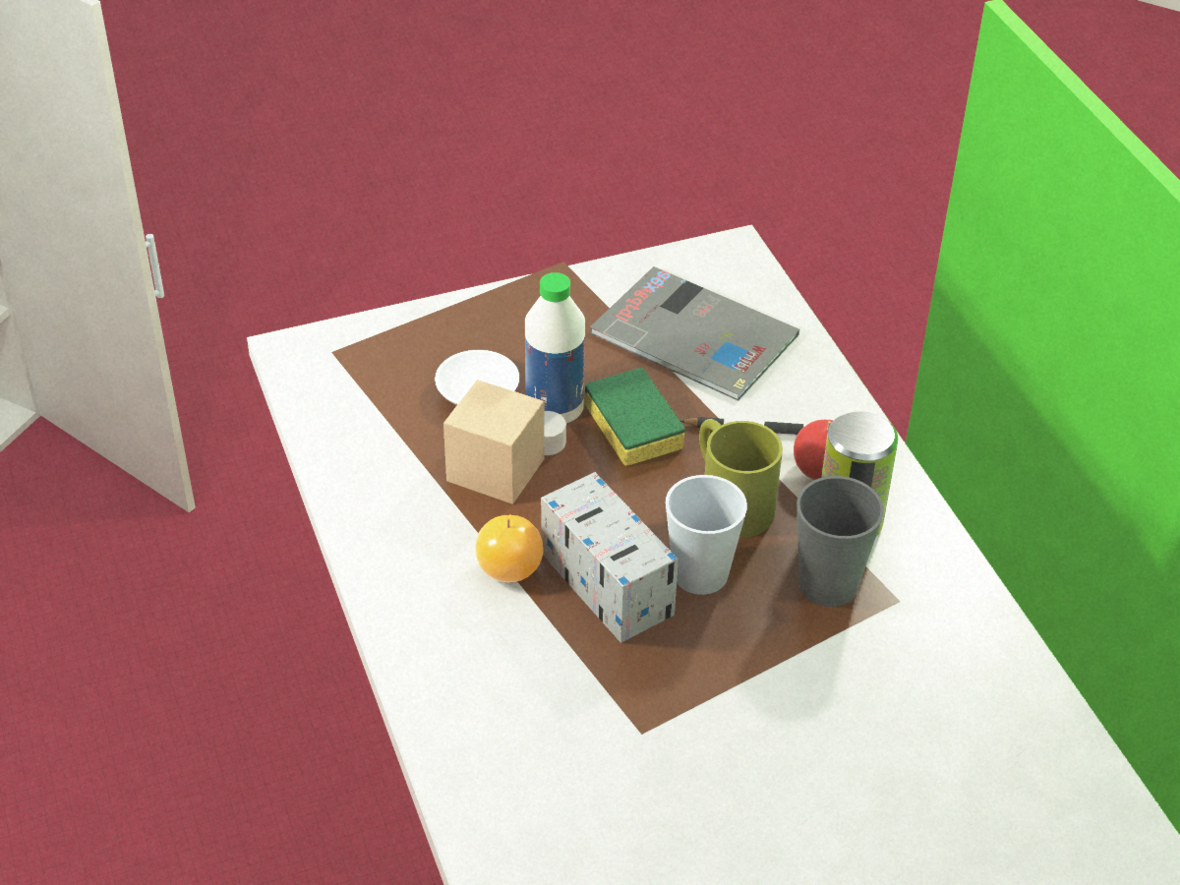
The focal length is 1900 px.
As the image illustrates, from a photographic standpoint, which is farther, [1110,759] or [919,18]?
[919,18]

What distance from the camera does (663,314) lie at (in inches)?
81.93

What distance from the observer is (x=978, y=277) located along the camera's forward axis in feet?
7.532

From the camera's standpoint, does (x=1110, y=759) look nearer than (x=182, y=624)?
Yes

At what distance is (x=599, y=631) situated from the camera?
5.797 feet

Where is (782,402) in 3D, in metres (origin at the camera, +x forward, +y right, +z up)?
(1.996, 0.202, 0.042)

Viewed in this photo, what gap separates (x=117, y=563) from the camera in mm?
2927

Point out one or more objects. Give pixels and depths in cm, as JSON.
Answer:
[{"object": "mug", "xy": [745, 455], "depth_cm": 187.4}, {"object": "bottle", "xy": [556, 349], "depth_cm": 189.4}]

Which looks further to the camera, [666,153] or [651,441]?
[666,153]

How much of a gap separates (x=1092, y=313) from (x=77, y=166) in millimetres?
1387

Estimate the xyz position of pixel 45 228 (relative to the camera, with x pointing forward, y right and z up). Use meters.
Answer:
(2.776, -0.794, 0.312)

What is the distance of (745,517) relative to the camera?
6.023 feet

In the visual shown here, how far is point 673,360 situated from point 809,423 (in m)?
0.193

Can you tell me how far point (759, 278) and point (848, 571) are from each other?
1.630 feet

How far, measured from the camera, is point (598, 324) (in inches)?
81.35

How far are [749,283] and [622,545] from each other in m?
0.504

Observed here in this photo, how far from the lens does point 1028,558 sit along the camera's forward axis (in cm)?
234.7

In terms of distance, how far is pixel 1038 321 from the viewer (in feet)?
7.164
